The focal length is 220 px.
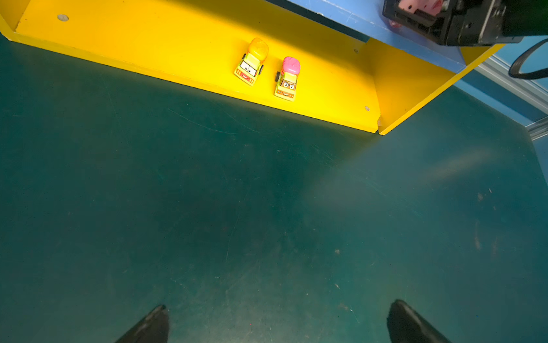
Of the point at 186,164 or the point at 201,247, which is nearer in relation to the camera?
the point at 201,247

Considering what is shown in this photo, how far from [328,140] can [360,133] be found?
0.238ft

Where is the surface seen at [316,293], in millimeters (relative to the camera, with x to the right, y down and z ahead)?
(51, 134, 248)

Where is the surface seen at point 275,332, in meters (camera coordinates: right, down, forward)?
(0.002, 0.157, 0.219)

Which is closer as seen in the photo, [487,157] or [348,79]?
[348,79]

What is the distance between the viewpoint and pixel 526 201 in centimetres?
48.1

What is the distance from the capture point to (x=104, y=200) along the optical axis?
0.698 feet

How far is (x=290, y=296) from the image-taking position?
236mm

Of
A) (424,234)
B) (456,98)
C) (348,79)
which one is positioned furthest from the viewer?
(456,98)

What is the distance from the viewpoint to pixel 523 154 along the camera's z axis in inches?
21.91

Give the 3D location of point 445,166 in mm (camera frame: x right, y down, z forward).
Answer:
(335, -7, 420)

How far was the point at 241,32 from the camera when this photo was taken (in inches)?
13.40

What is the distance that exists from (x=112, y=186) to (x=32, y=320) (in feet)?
0.37

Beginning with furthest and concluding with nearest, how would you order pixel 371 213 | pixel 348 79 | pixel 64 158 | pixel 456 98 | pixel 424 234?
pixel 456 98 → pixel 348 79 → pixel 424 234 → pixel 371 213 → pixel 64 158

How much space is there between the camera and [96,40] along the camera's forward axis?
258 millimetres

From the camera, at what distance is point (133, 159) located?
236 mm

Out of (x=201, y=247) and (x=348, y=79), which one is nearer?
(x=201, y=247)

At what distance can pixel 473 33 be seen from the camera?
0.559ft

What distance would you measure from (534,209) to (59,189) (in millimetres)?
840

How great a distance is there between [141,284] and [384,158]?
0.37m

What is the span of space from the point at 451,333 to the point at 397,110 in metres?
0.32

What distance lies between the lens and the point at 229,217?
0.25 meters

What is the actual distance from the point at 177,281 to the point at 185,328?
39mm
